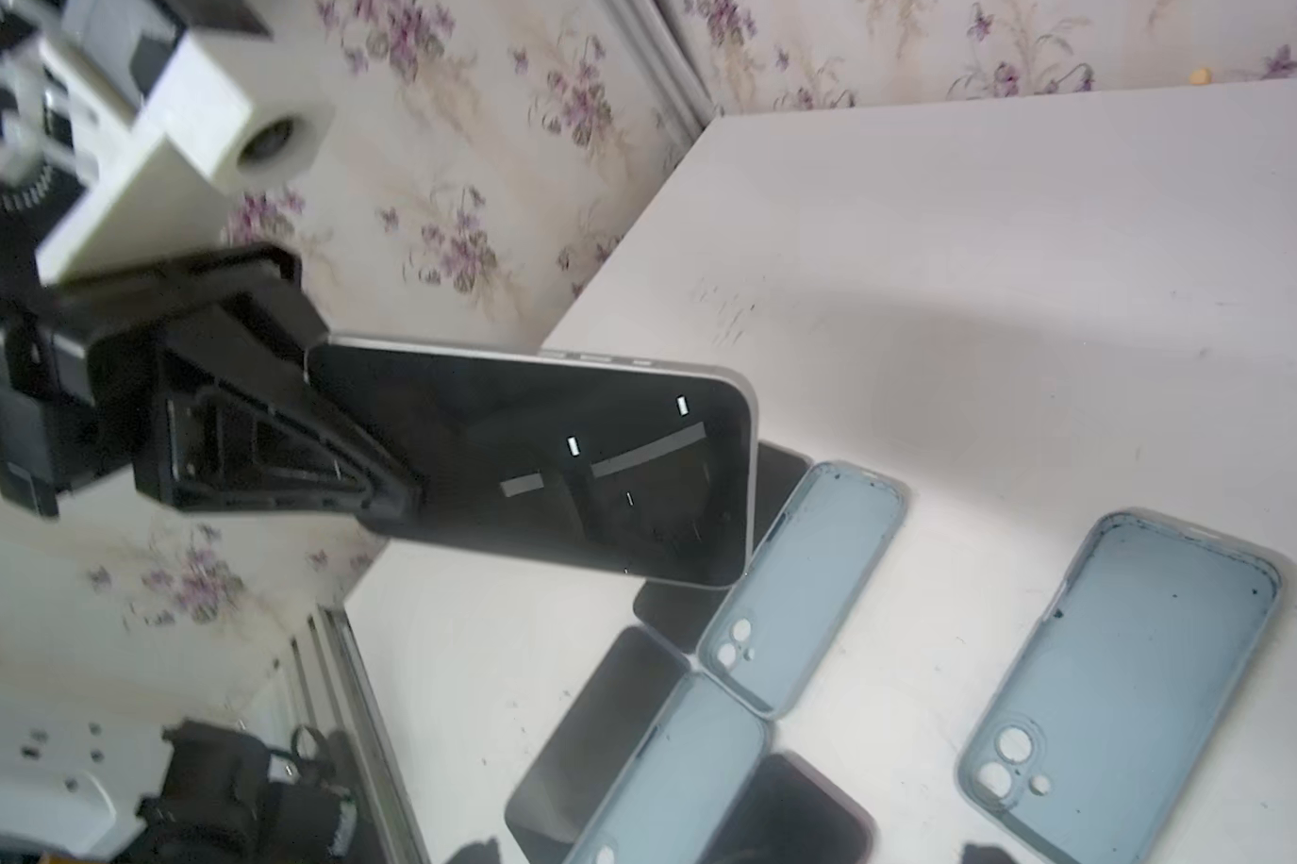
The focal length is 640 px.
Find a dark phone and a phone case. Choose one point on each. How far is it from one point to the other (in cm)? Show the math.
Dark phone: pixel (592, 741), depth ≈ 41.8 cm
Phone case: pixel (1096, 729), depth ≈ 27.6 cm
Difference in the image plane ≈ 25.2 cm
Depth difference = 41.8 - 27.6 = 14.2 cm
Straight-line distance = √(difference in the image plane² + depth difference²) = √(25.2² + 14.2²) = 28.9 cm
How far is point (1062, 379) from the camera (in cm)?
36.5
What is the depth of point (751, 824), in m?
0.333
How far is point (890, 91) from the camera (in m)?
0.608
